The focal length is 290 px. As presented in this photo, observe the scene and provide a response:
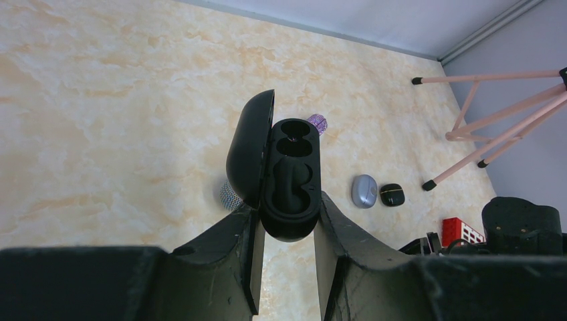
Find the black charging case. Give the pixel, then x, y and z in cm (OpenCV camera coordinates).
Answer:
(289, 180), at (0.0, 0.8, 11.3)

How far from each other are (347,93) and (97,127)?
18.30 inches

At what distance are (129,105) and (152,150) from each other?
0.228 feet

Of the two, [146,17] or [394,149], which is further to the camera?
[394,149]

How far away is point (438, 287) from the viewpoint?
32 mm

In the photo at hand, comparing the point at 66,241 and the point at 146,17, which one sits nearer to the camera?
the point at 66,241

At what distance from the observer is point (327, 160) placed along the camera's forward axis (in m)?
0.530

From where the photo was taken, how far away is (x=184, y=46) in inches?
18.22

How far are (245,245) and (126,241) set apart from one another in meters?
0.318

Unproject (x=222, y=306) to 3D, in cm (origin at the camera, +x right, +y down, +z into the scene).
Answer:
(-1.4, 3.1, 6.2)

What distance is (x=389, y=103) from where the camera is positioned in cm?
69.1

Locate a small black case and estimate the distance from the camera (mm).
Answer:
(392, 194), 553 mm

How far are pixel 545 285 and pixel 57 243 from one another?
15.37 inches

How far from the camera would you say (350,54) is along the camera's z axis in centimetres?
68.2

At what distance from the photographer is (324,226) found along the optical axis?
9.8 cm

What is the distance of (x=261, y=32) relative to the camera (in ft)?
1.835

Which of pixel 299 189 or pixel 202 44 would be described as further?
pixel 202 44

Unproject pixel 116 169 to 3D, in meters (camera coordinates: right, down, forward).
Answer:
(-0.211, 0.011, 0.354)

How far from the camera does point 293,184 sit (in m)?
0.114
